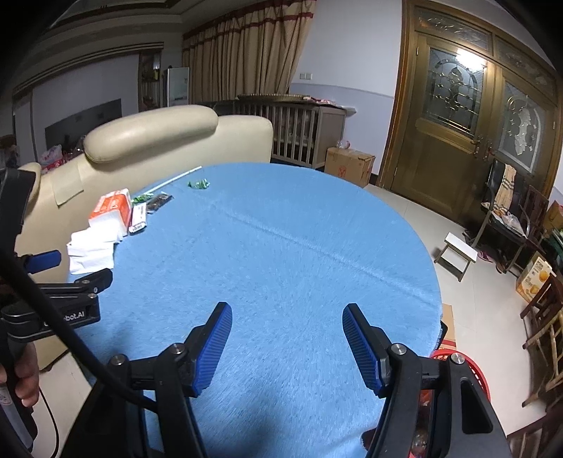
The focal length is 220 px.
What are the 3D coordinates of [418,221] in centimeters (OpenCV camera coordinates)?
(133.0, -26.0, 184.9)

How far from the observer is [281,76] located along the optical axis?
2.320 m

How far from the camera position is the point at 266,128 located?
97.9 centimetres

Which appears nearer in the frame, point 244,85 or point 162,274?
point 162,274

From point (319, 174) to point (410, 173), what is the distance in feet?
6.646

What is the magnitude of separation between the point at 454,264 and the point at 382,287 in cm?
139.8

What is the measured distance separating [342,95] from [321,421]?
9.426 feet

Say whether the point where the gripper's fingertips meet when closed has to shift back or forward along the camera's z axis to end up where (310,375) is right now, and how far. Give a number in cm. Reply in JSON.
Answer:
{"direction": "forward", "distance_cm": 10.0}

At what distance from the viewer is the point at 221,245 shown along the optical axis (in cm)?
41.0

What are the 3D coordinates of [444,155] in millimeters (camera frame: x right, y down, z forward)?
(1782, -1029, 1761)

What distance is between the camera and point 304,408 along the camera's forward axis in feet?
0.638

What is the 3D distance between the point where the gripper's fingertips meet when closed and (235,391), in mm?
160

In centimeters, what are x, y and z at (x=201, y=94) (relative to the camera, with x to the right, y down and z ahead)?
(-163.4, -299.3, 320.1)

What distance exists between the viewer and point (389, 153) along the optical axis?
7.041 ft

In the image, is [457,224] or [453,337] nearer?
[453,337]

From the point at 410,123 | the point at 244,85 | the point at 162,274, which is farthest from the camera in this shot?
the point at 244,85

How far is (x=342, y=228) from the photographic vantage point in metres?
0.489

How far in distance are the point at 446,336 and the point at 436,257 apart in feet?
4.136

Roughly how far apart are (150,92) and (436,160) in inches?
202.66

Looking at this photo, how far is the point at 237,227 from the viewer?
18.05 inches

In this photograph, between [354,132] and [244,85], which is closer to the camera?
[354,132]

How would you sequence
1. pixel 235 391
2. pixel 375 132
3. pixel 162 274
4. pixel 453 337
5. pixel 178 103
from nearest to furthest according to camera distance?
pixel 235 391 → pixel 162 274 → pixel 453 337 → pixel 375 132 → pixel 178 103

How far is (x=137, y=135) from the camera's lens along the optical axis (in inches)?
19.69

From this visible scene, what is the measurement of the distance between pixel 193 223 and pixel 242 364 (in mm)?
335

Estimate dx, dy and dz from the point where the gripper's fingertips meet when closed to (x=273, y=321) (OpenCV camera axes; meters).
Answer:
(-0.017, 0.066, 0.161)

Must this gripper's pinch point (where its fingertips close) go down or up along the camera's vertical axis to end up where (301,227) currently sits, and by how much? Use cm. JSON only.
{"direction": "up", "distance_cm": 8.2}

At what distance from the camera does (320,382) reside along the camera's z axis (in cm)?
22.3
